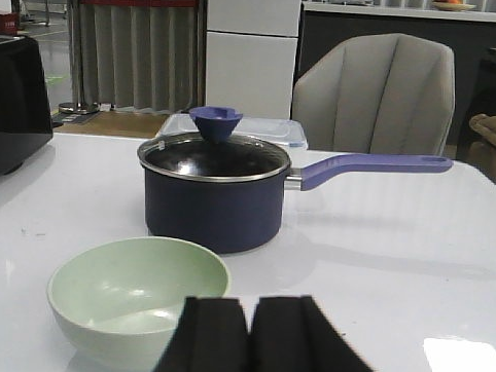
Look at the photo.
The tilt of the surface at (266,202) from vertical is 3°.
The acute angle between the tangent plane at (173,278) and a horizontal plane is 73°.
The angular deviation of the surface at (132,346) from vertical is 12°.
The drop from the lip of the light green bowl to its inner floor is 5.4 cm.
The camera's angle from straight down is 69°.
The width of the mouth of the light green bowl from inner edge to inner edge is 13.2 cm.
